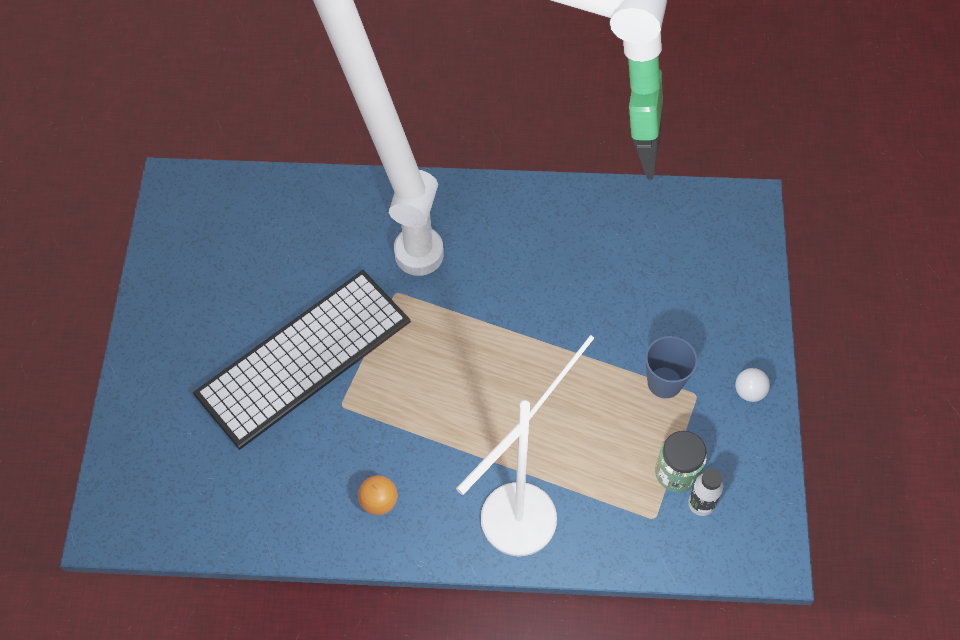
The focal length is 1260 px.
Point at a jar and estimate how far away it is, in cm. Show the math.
Pixel: (680, 461)
Edges: (671, 490), (690, 432)
Size in pixels = √((690 - 671)² + (490 - 432)²) = 61 px
Physical size ≈ 10.0 cm
Distance = focal length · physical size / size in pixels = 1260 · 10.0 / 61 = 206.6 cm
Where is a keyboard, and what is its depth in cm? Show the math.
Pixel: (301, 359)
Edges: (216, 421), (385, 294)
Size in pixels = √((385 - 216)² + (421 - 294)²) = 211 px
Physical size ≈ 35.5 cm
Distance = focal length · physical size / size in pixels = 1260 · 35.5 / 211 = 212.0 cm
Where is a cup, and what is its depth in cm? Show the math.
Pixel: (669, 365)
Edges: (671, 336), (671, 397)
Size in pixels = 397 - 336 = 61 px
Physical size ≈ 9.9 cm
Distance = focal length · physical size / size in pixels = 1260 · 9.9 / 61 = 204.5 cm
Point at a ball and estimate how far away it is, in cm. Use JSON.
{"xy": [752, 384], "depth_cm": 202.3}
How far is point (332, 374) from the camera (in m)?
2.081
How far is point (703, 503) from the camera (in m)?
1.927
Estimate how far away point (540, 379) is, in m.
2.088
